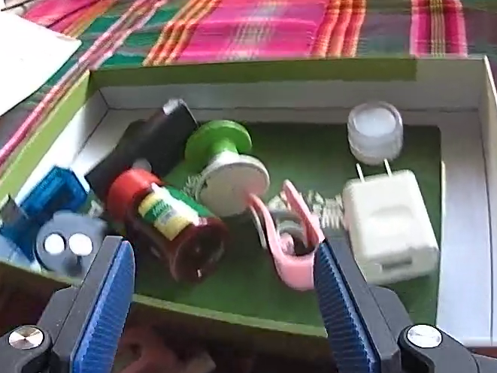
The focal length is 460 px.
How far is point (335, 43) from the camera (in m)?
0.31
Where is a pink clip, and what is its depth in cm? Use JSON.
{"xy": [295, 270], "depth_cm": 17.2}
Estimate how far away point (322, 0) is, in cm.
36.6
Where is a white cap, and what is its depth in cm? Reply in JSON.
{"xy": [374, 124], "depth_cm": 21.4}
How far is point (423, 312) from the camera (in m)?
0.16
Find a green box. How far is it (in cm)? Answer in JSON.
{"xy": [475, 297], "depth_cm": 15.4}
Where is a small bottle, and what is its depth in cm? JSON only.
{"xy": [183, 232], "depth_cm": 17.9}
